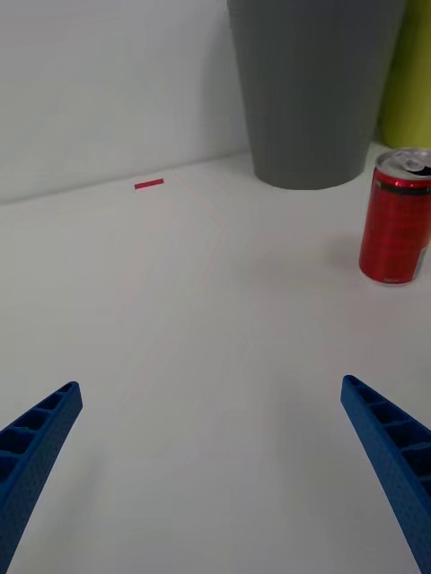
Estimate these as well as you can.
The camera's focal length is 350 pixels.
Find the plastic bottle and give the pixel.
This photo doesn't show any plastic bottle.

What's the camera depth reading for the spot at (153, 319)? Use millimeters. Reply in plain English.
The camera is 309 millimetres from the spot at (153, 319).

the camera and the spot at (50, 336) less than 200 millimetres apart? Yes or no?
no

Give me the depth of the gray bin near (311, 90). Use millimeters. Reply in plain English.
Roughly 374 millimetres from the viewpoint.

